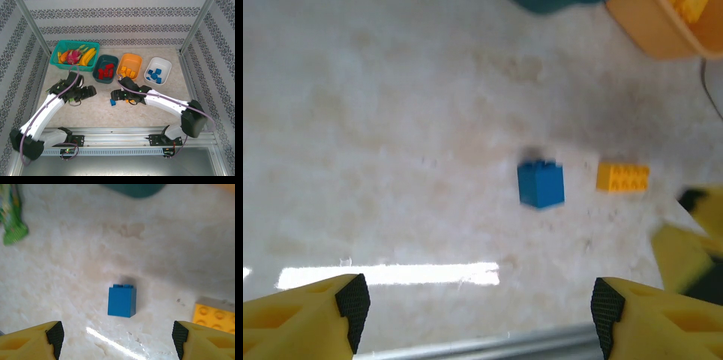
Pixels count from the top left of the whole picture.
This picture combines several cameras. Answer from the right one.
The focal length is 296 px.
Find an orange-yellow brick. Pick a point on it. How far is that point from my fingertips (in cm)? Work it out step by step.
Where the fingertips would meet: pixel (480, 290), depth ≈ 9.4 cm
Orange-yellow brick: pixel (622, 177), depth ≈ 33.4 cm
Forward = object depth − fingertip depth = 33.4 − 9.4 = 24.0 cm
Right of the fingertips ≈ 16.4 cm
Down from the fingertips ≈ -3.9 cm
Distance = √(forward² + right² + down²) = √(24.0² + 16.4² + (-3.9)²) = 29.3 cm
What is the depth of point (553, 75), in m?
0.30
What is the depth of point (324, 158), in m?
0.22
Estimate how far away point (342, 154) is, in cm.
22.7
